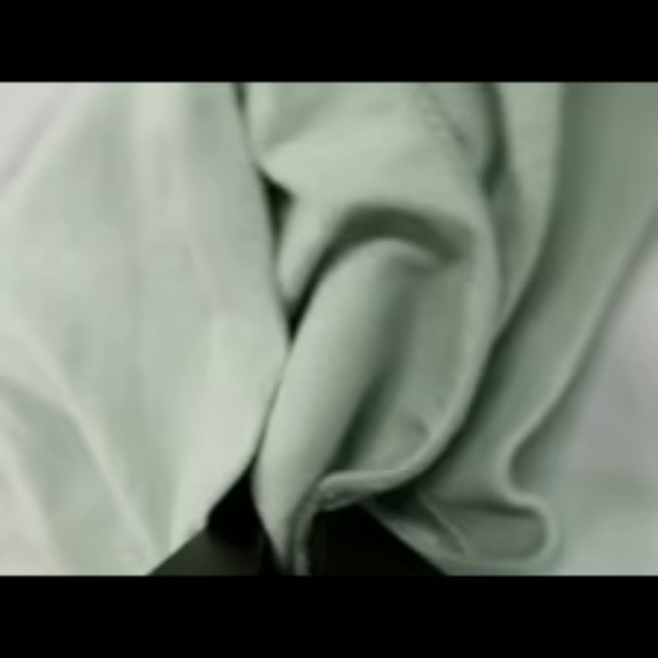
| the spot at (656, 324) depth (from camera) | 12 cm |
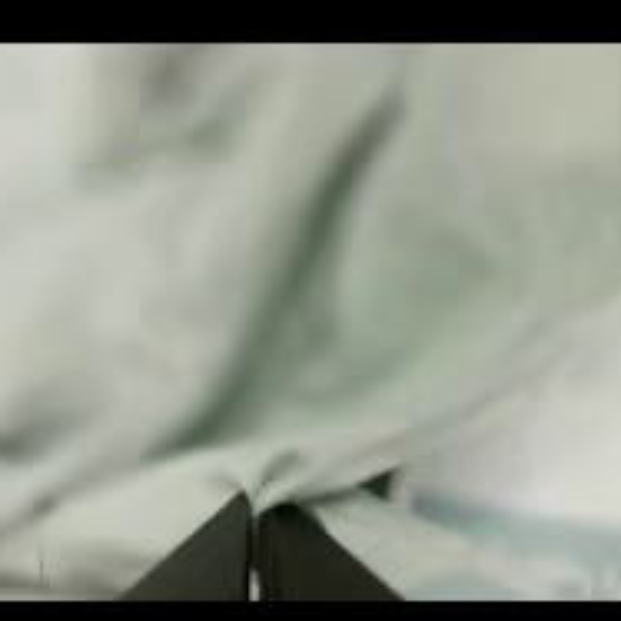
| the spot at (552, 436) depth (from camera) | 25 cm |
